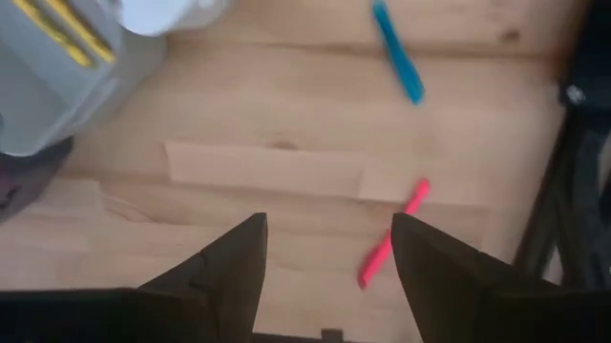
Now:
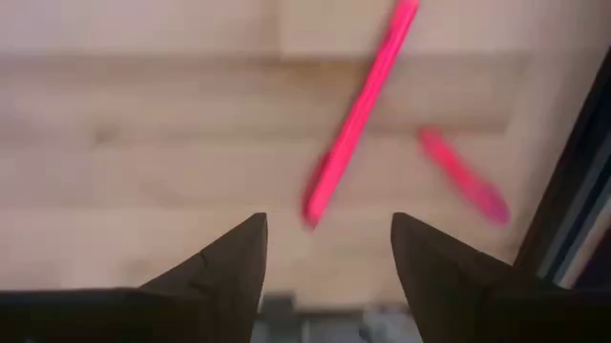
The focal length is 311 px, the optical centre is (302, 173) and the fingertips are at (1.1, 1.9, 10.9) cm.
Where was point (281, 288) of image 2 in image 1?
[335, 326]
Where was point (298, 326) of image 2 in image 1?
out of view
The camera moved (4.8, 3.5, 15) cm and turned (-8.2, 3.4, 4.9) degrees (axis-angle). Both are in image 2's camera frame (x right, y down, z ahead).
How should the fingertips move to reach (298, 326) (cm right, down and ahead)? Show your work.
Match in image 1: out of view, so can't triangulate
Depth ≈ 25.6 cm
Right of the camera = (x − centre x) × depth / focal length = (298 − 302) × 25.6 / 311 = -0.3 cm
Down from the camera = (y − centre y) × depth / focal length = (326 − 173) × 25.6 / 311 = 12.6 cm
From the fingertips = (right, down, depth) − fingertips = (-0.3, 12.6, 25.6) − (1.1, 1.9, 10.9) = (-1.4, 10.7, 14.7) cm
Would the fingertips close on that exact spot? no
